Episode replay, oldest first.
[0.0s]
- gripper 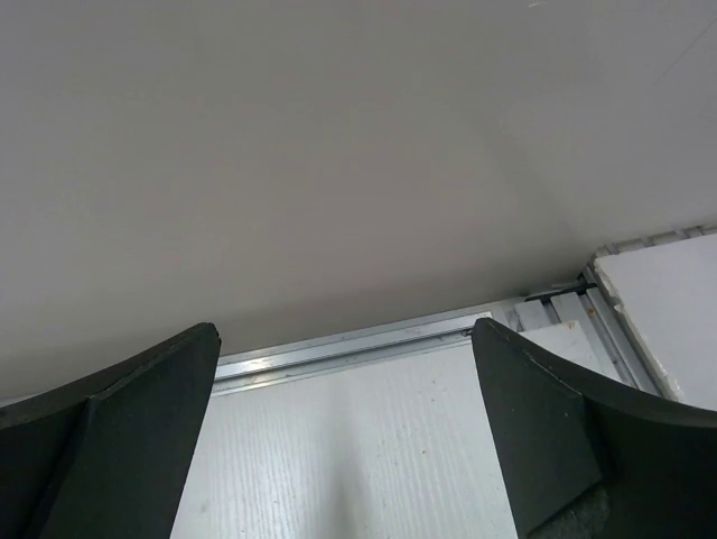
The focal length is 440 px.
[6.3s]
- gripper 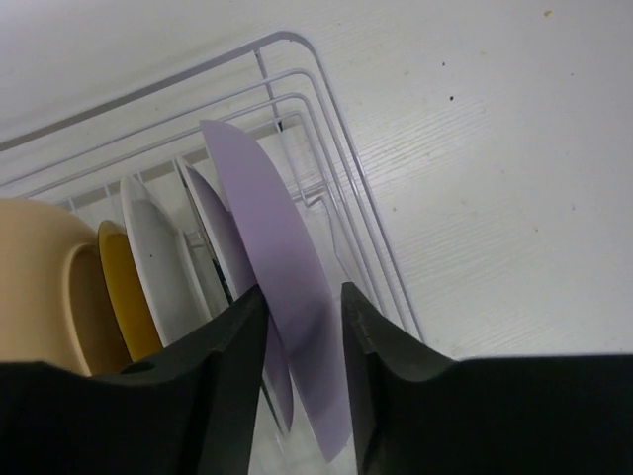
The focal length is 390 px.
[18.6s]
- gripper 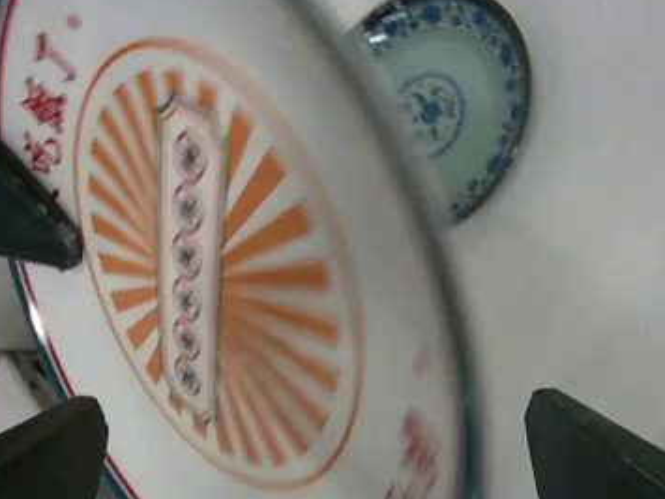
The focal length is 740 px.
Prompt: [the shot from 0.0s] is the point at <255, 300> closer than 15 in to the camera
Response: yes

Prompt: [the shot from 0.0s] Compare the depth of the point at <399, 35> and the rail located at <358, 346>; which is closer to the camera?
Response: the point at <399, 35>

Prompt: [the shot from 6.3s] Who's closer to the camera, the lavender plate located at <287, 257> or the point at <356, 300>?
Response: the point at <356, 300>

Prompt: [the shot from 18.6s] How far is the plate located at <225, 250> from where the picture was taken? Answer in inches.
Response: 6.6 in

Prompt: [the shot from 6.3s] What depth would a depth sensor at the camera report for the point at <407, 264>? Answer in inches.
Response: 13.2 in

